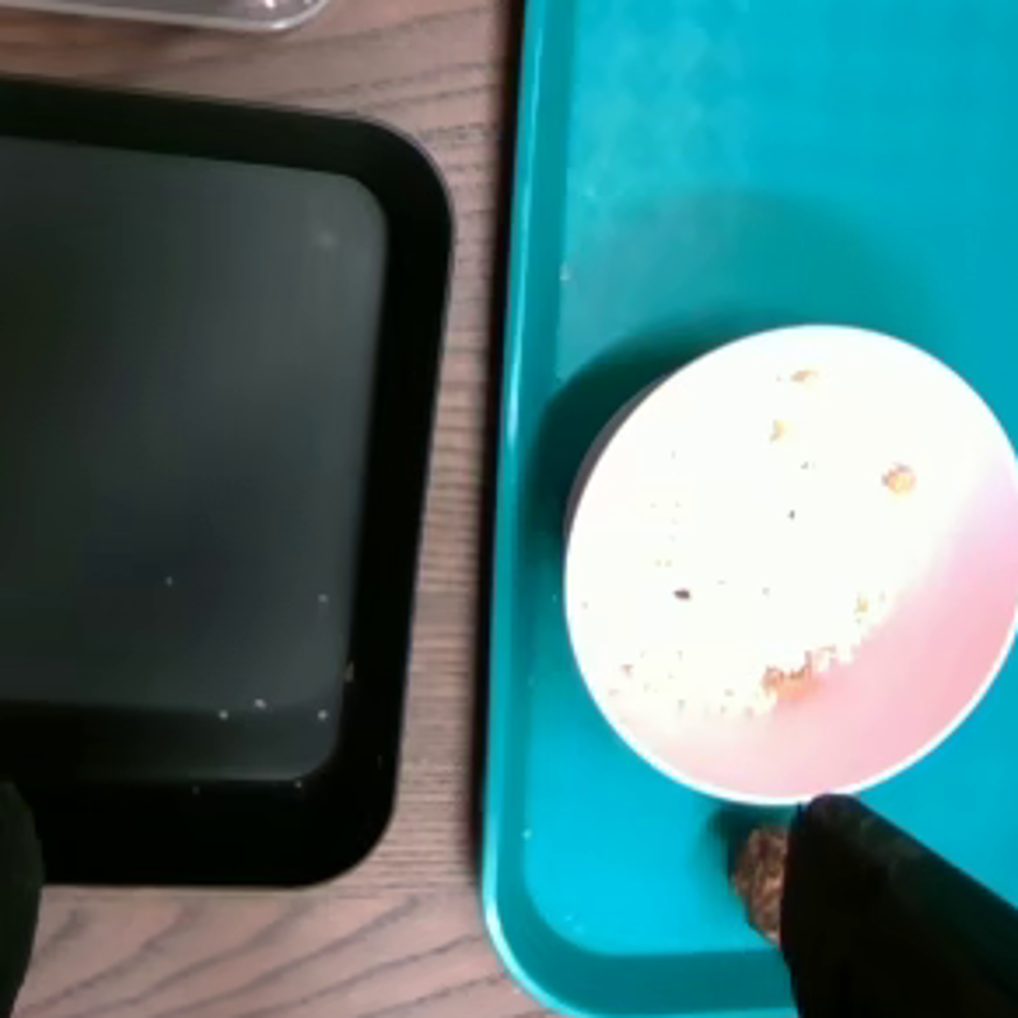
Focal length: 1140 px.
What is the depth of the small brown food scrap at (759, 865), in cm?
31.4
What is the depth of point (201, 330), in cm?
29.2
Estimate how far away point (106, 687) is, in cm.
30.2
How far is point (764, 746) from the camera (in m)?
0.305
